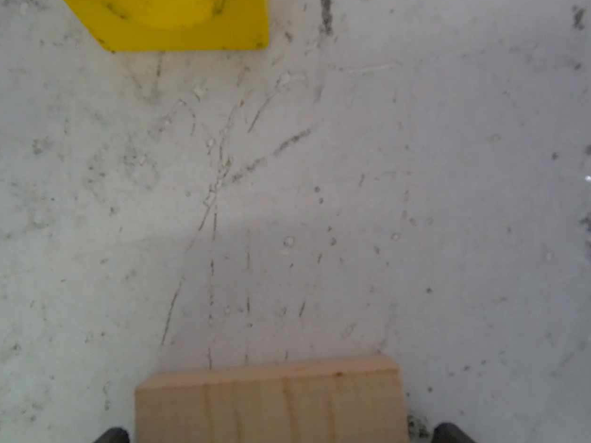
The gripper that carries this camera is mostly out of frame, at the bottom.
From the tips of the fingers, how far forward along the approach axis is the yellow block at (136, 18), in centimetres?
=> That'd be 5.9 centimetres.
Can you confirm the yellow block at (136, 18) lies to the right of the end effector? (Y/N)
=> N
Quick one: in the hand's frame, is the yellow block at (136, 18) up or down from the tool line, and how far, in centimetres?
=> Shift 10.6 centimetres up.
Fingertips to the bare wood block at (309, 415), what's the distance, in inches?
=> About 0.6 inches.
